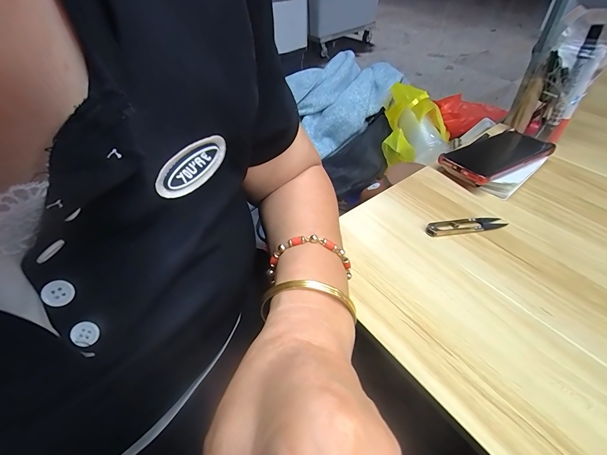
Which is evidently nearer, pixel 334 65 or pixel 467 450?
pixel 467 450

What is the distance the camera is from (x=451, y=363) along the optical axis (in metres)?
0.267

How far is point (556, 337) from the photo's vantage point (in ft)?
0.917

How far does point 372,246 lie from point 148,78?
11.26 inches

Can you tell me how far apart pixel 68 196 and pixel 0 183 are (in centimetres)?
3.2

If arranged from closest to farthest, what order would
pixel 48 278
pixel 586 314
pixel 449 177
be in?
pixel 48 278
pixel 586 314
pixel 449 177

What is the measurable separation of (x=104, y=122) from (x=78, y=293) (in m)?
0.086

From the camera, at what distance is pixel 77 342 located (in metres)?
0.152

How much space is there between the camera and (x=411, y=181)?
44.8 centimetres

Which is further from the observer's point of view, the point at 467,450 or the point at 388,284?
the point at 467,450

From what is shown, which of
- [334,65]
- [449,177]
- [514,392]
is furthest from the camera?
[334,65]

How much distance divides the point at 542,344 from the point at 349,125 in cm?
51.0

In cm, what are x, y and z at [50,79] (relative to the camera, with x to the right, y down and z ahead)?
(-10.3, -6.0, 12.3)

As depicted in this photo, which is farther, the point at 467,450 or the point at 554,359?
the point at 467,450

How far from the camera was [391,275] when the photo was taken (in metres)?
0.330

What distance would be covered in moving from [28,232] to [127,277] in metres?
0.047

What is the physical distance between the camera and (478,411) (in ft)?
0.789

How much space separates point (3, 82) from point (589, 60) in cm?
61.8

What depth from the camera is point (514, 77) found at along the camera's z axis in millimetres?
2230

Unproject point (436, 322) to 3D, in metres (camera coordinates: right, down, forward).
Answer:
(0.129, 0.092, 0.292)

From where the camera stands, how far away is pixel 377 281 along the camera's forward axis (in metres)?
0.325

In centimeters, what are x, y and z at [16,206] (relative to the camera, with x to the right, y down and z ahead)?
(-10.9, -0.8, 11.5)

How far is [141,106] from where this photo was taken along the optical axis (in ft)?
0.423
